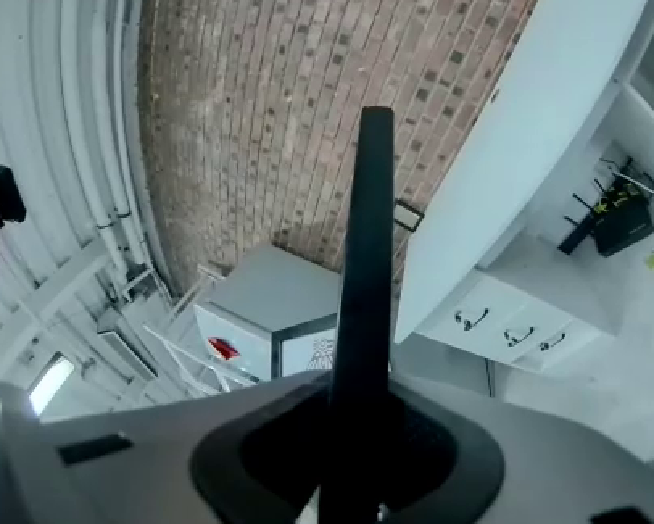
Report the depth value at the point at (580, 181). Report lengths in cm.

approximately 62.9 centimeters

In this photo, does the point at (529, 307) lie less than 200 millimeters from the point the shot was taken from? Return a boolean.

false

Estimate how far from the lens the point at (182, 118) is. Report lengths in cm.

approximately 117.5 centimeters

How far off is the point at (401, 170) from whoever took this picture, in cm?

approximately 98.0 centimeters

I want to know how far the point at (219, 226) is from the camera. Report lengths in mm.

approximately 1608 millimeters

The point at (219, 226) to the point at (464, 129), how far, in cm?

approximately 153.2 centimeters

